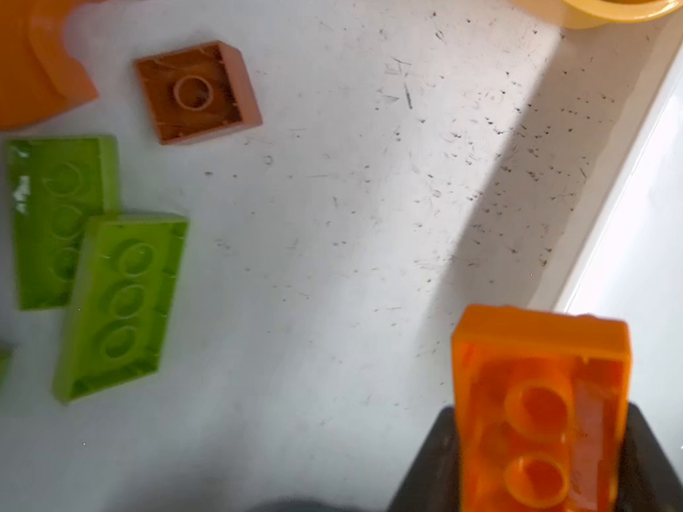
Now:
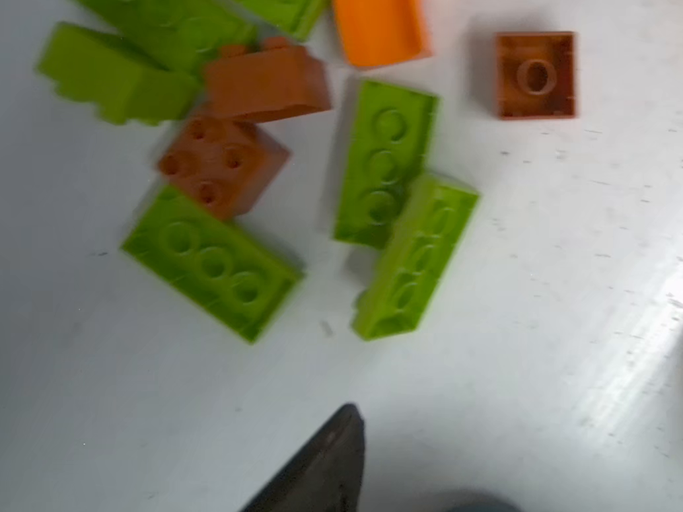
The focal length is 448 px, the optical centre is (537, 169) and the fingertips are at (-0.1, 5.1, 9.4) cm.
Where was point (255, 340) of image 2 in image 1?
out of view
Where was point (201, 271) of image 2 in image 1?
out of view
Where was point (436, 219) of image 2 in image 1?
[130, 259]
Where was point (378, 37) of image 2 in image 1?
[16, 95]
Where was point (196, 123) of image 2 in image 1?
out of view
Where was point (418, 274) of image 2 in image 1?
[129, 317]
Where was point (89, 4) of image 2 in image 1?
out of view
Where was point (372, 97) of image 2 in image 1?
[31, 155]
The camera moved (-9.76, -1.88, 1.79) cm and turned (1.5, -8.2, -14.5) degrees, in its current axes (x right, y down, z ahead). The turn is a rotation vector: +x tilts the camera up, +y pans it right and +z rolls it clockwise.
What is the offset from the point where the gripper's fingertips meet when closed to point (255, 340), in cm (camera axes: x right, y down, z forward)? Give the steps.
Match in image 1: out of view, so can't triangulate
Depth by eye ≈ 18.3 cm
Right of the camera ≈ -11.6 cm
Down from the camera ≈ 6.5 cm
From the fingertips = (right, down, depth) − fingertips = (-11.6, 6.5, 18.3) − (-0.1, 5.1, 9.4) = (-11.5, 1.4, 8.9) cm
Is that point where the fingertips would close? no
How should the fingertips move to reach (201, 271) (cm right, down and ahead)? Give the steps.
Match in image 1: out of view, so can't triangulate
Depth by eye ≈ 18.2 cm
Right of the camera ≈ -13.7 cm
Down from the camera ≈ 3.9 cm
From the fingertips = (right, down, depth) − fingertips = (-13.7, 3.9, 18.2) − (-0.1, 5.1, 9.4) = (-13.6, -1.2, 8.8) cm
Is that point where the fingertips would close? no
